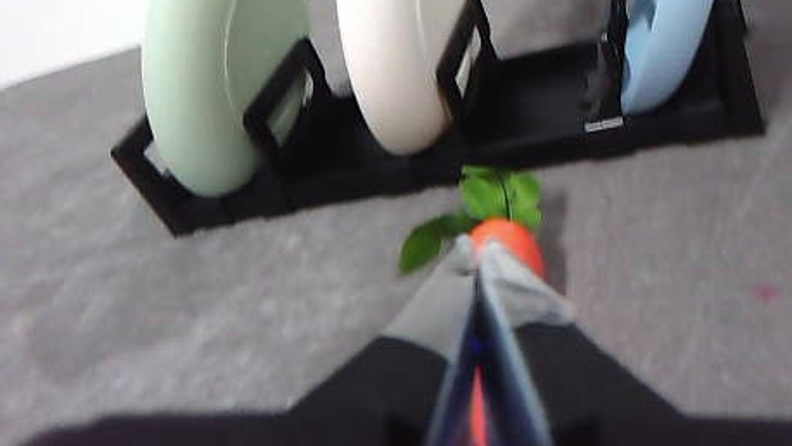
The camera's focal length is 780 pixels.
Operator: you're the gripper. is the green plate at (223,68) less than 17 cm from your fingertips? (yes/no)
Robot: No
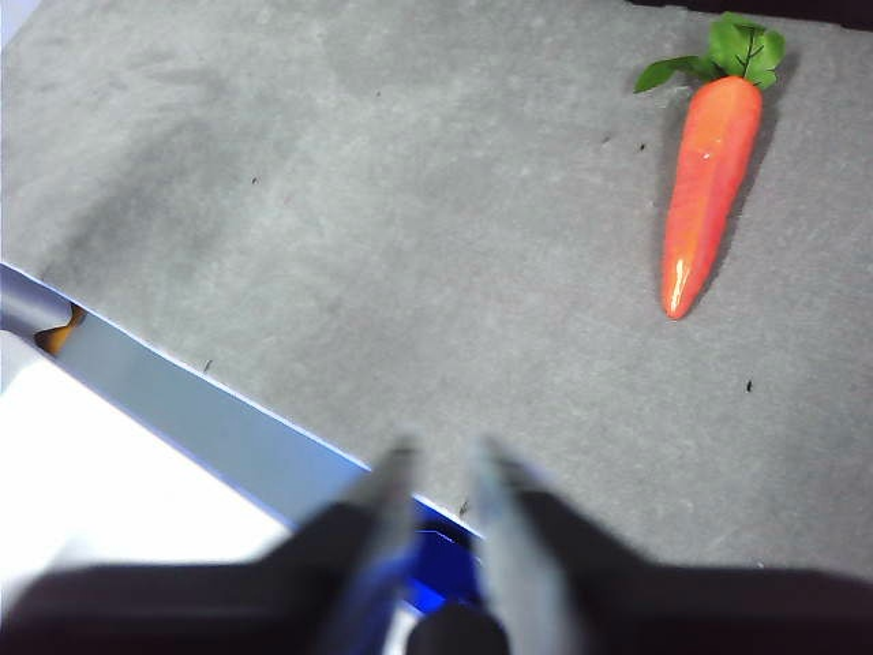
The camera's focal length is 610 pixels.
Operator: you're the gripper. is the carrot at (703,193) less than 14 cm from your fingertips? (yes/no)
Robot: No
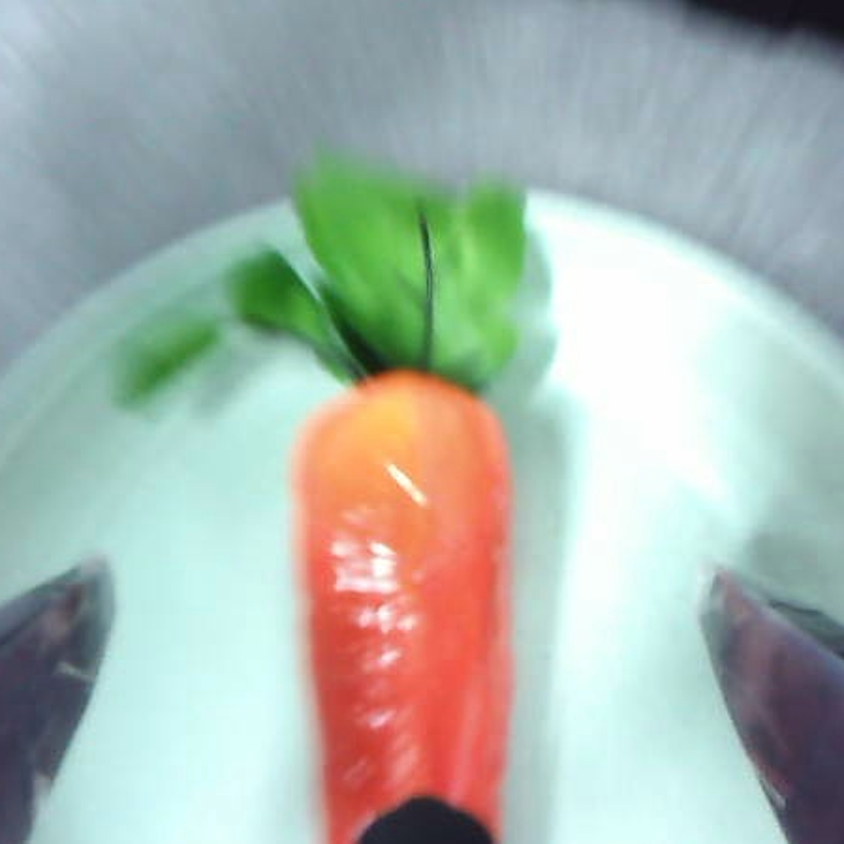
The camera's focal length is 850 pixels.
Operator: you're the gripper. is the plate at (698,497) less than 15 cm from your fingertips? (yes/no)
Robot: Yes
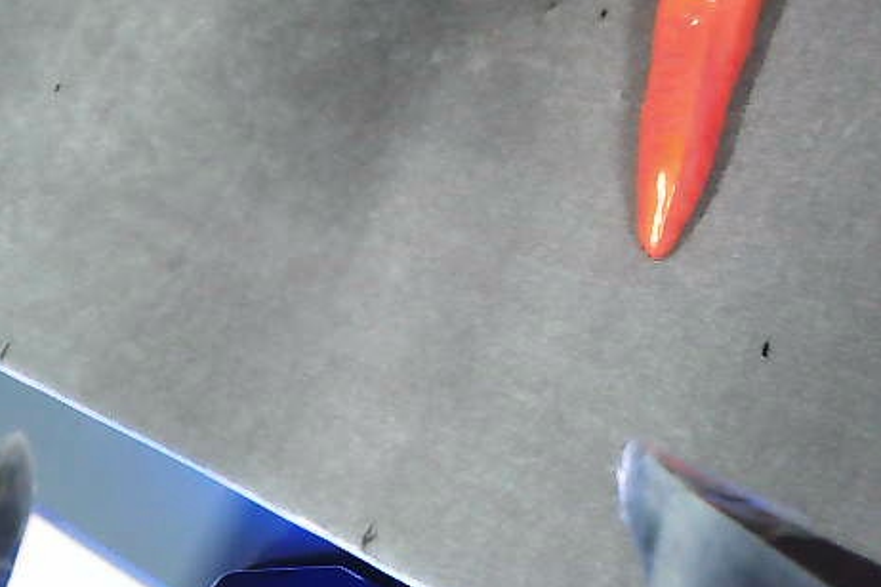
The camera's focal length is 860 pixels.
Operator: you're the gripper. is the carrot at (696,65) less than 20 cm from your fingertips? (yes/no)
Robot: No
